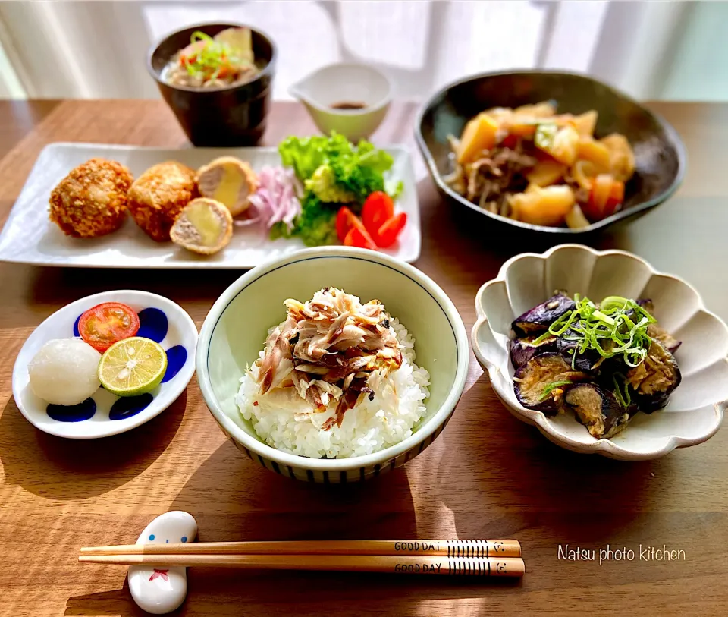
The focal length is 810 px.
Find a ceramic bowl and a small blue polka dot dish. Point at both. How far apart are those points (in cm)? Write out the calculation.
Ceramic bowl: pixel (301, 283), depth ≈ 40.1 cm
Small blue polka dot dish: pixel (102, 401), depth ≈ 40.7 cm
Difference in the image plane ≈ 11.6 cm
Depth difference = 40.7 − 40.1 = 0.6 cm
Total distance = √(difference in the image plane² + depth difference²) = √(11.6² + 0.6²) = 11.6 cm
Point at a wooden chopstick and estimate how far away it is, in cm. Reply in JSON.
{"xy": [333, 563], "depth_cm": 35.3}
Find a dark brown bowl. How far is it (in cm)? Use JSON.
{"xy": [569, 100], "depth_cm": 57.5}
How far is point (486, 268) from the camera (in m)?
0.49
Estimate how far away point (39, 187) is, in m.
0.51
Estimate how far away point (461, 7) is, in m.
0.70
